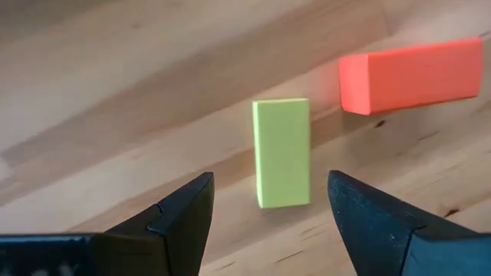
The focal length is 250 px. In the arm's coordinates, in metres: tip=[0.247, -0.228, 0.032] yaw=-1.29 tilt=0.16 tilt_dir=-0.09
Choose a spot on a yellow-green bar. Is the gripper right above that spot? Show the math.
Yellow-green bar: at (281, 152)
Spot straight below the gripper: (265, 160)
Offset right in the image: about 0.009 m
Offset up in the image: about 0.006 m
Image right, in the arm's axes = (cos(yaw), sin(yaw)) = (cos(-1.29), sin(-1.29)) = (0.277, -0.961)
Image up, in the arm's axes = (-sin(yaw), cos(yaw)) = (0.961, 0.277)
Move = offset right * image right + offset up * image up = 0.009 * (0.277, -0.961) + 0.006 * (0.961, 0.277) = (0.008, -0.007) m
Goal = tip + move = (0.247, -0.228) + (0.008, -0.007) = (0.255, -0.235) m
Length of the move = sqrt(0.008^2 + (-0.007)^2) = 0.011 m
Lined up (within 0.02 m)? 0.011 < 0.02, so yes
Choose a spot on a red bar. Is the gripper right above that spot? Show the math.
Red bar: at (411, 75)
Spot straight below the gripper: (265, 160)
Offset right in the image: about 0.070 m
Offset up in the image: about 0.047 m
Image right, in the arm's axes = (cos(yaw), sin(yaw)) = (cos(-1.29), sin(-1.29)) = (0.277, -0.961)
Image up, in the arm's axes = (-sin(yaw), cos(yaw)) = (0.961, 0.277)
Move = offset right * image right + offset up * image up = 0.070 * (0.277, -0.961) + 0.047 * (0.961, 0.277) = (0.065, -0.054) m
Goal = tip + move = (0.247, -0.228) + (0.065, -0.054) = (0.312, -0.282) m
Length of the move = sqrt(0.065^2 + (-0.054)^2) = 0.085 m
Lined up (within 0.02 m)? 0.085 >= 0.02, so no
